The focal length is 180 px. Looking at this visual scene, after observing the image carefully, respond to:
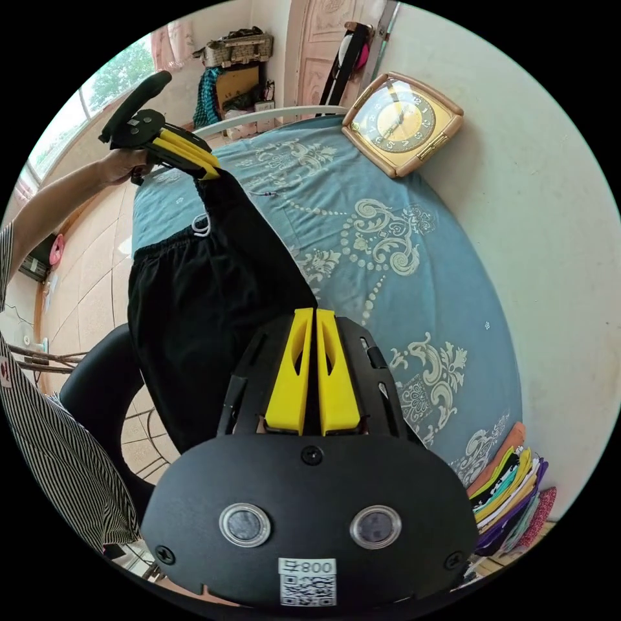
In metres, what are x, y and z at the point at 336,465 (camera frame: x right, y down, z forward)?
(0.007, 0.043, 0.042)

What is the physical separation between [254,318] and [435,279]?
0.399m

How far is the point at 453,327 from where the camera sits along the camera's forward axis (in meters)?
0.345

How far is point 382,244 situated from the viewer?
0.367 metres

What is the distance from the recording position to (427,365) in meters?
0.325

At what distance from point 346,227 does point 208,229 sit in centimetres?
29.1

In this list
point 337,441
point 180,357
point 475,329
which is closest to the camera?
point 337,441

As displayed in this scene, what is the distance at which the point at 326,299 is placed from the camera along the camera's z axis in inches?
13.00

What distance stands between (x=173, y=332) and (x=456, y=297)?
2.012 ft

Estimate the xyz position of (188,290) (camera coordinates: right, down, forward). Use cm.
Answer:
(-22.6, -4.6, 28.3)

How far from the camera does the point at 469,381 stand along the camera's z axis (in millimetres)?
325

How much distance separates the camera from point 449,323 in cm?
34.6

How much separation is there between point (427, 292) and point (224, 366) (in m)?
0.429

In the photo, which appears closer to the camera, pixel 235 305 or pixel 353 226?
pixel 235 305

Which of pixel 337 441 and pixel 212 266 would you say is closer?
pixel 337 441

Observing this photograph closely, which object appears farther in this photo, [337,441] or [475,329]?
[475,329]

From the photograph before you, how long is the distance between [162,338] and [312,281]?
304 millimetres

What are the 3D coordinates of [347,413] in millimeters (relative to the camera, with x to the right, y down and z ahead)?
(13, 36, 62)

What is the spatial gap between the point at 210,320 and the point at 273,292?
120 millimetres

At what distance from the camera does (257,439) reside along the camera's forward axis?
47 mm

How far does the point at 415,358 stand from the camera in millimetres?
326

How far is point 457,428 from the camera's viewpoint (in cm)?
30.2

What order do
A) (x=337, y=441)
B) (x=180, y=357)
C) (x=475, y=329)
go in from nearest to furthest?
(x=337, y=441) → (x=180, y=357) → (x=475, y=329)
